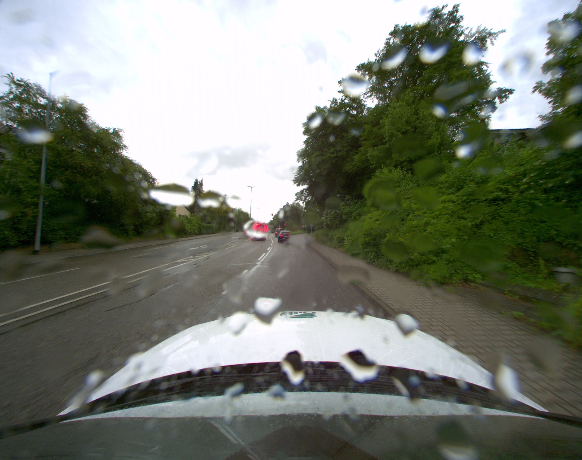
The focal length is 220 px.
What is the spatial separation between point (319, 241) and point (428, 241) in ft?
68.8

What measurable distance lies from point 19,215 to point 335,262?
51.3 feet

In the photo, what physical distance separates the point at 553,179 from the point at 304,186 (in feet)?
75.4

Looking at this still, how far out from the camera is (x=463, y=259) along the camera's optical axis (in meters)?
5.80

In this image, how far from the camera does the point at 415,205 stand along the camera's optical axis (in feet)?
26.7

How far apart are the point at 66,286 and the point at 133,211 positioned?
16.2 m

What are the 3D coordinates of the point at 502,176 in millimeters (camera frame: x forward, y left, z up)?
(6902, -6566, 1623)

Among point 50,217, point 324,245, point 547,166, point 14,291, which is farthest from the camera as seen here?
point 324,245

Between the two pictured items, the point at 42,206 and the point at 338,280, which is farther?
the point at 42,206

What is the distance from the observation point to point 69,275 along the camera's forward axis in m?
7.64

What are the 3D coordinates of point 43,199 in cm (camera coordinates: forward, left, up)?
(1218, 1409, 159)

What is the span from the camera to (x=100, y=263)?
10.2 m

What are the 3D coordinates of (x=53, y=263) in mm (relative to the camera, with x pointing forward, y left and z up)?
(10292, 11413, -1635)

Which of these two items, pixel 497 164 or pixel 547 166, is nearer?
pixel 547 166

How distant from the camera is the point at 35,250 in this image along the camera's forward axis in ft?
39.1

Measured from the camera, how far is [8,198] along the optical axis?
10733 mm

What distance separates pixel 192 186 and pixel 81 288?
203ft

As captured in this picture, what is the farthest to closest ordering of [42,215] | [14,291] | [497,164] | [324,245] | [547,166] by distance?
1. [324,245]
2. [42,215]
3. [497,164]
4. [547,166]
5. [14,291]

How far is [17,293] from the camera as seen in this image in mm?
5483

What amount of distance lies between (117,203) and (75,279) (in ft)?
49.5

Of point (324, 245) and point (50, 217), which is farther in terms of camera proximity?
point (324, 245)

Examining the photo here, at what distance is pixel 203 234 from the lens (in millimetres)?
44112

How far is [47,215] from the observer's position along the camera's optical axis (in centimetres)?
1280
